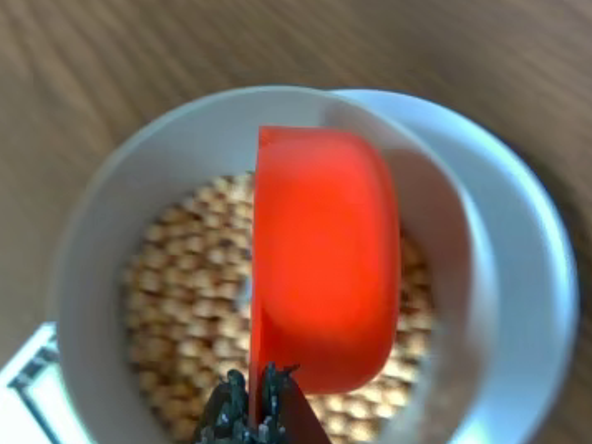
depth from camera for pixel x=287, y=328
[A] 0.070m [B] 0.032m [C] 0.103m [D] 0.047m
C
Given 0.4m, is pixel x=558, y=72 nearer the camera than that?
[A] Yes [B] No
A
Between pixel x=138, y=250 and pixel x=80, y=30, what's closest to the camera?
[A] pixel x=138, y=250 [B] pixel x=80, y=30
A
Is the camera closer to pixel x=539, y=202 than to pixel x=400, y=413?
[A] No [B] Yes
A
Are the camera and pixel x=383, y=22 separated by more than 0.15m?
[A] Yes [B] No
A
